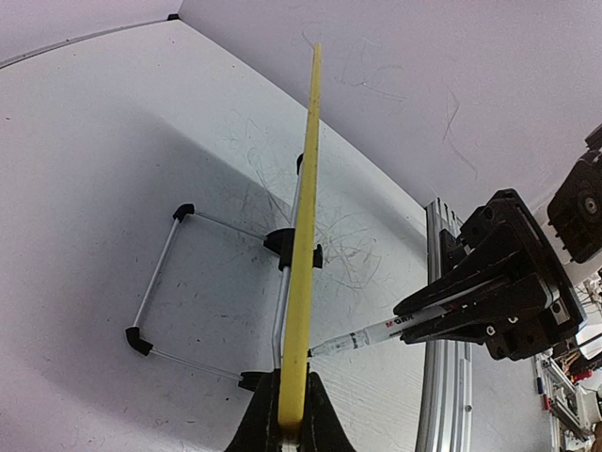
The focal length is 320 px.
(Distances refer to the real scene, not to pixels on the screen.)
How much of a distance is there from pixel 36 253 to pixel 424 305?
0.285 m

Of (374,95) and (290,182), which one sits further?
(374,95)

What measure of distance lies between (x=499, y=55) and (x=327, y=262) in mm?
519

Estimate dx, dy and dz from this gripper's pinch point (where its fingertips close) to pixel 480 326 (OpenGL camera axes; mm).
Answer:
(110, -11, -67)

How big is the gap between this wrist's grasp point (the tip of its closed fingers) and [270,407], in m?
0.025

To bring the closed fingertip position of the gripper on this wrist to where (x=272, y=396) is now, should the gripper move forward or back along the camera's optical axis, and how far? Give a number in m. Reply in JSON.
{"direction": "back", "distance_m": 0.019}

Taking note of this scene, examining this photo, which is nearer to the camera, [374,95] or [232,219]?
[232,219]

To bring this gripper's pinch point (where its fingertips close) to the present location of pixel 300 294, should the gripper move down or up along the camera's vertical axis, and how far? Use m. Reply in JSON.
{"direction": "up", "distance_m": 0.033}

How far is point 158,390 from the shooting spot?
8.21 inches

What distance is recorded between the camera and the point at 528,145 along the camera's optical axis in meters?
0.551

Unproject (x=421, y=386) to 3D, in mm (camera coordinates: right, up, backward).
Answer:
(171, -221, -363)

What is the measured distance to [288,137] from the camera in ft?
1.716

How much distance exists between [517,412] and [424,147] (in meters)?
0.589

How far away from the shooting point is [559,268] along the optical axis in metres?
0.136

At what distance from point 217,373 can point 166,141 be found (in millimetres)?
270

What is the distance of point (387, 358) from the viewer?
0.359 metres

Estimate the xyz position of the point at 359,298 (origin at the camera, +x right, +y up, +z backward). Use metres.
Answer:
(0.085, -0.099, -0.395)

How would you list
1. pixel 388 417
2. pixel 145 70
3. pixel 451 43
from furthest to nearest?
pixel 451 43, pixel 145 70, pixel 388 417

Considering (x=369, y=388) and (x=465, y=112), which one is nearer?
(x=369, y=388)

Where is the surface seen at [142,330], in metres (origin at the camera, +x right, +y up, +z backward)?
(-0.122, -0.089, -0.230)

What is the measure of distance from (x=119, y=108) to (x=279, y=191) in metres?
0.239

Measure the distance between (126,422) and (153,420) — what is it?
0.021m

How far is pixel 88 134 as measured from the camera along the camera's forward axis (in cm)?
30.1

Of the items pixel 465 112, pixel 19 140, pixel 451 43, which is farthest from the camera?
pixel 465 112

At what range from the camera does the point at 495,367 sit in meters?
0.478

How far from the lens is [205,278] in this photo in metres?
0.292

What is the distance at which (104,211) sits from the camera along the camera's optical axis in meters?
0.267
